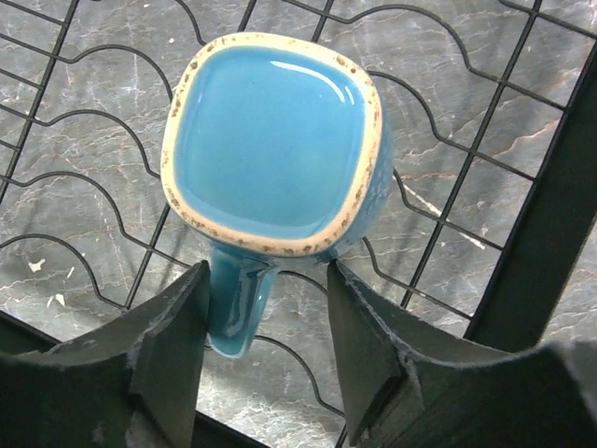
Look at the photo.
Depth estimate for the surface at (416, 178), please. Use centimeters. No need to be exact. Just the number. 22
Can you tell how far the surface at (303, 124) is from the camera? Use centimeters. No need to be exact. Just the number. 11
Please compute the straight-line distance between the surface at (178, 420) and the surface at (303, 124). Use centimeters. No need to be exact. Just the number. 8
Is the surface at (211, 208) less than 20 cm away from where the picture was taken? Yes.
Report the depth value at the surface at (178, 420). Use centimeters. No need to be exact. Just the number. 9
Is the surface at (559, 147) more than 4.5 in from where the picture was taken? Yes.
